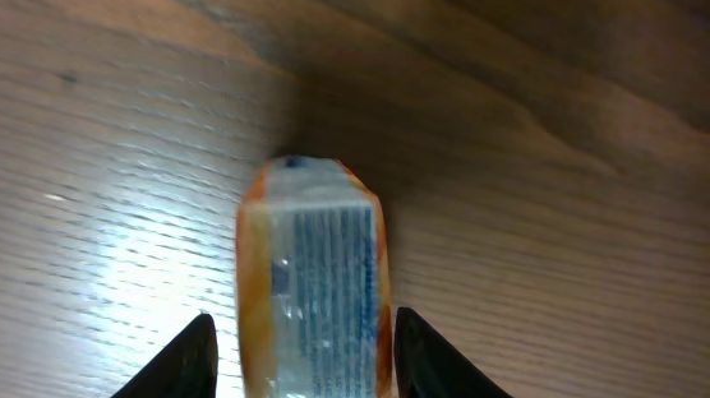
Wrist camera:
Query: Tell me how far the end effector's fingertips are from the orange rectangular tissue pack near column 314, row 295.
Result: 1.0 in
